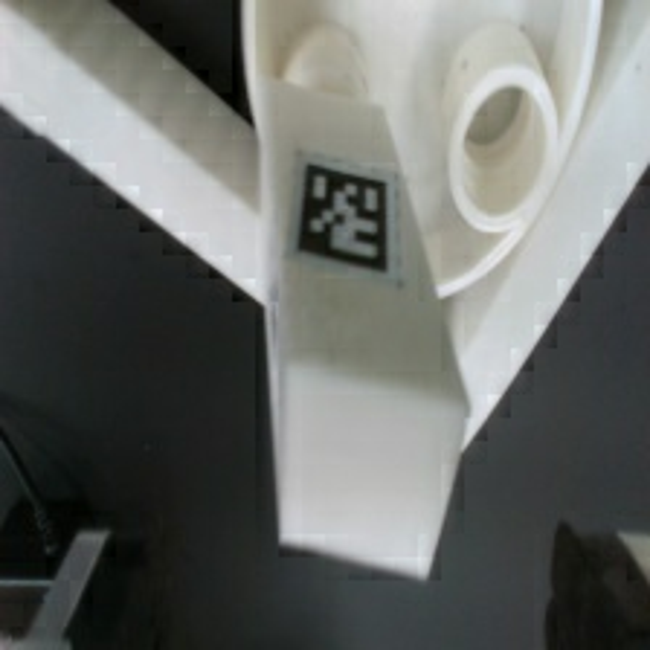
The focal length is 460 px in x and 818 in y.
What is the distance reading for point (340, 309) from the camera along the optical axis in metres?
0.093

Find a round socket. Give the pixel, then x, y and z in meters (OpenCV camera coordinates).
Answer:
(509, 123), at (0.064, -0.039, 0.164)

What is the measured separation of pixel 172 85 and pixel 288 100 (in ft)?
0.203

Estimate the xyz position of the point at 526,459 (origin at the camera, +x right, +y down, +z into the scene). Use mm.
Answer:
(100, 40, 233)

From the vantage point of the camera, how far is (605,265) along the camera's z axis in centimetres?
18.9

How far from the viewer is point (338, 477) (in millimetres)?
97

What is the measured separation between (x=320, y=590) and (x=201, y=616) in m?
0.086

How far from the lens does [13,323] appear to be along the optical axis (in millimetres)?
228

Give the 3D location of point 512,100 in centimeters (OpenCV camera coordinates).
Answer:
(6.3, -4.3, 15.9)

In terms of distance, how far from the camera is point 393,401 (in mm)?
87

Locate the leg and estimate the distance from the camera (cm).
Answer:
(364, 320), 9.2 cm

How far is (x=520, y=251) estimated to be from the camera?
0.156 meters

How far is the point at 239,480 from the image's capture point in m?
0.258

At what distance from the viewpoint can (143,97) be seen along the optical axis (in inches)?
6.06

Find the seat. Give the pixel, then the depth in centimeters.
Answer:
[436,73], 15.7 centimeters

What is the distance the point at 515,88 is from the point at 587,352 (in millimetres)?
89

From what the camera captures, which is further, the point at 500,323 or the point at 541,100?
the point at 500,323

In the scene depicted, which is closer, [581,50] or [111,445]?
[581,50]

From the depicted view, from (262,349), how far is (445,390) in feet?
0.478

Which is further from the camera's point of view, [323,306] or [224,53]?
[224,53]
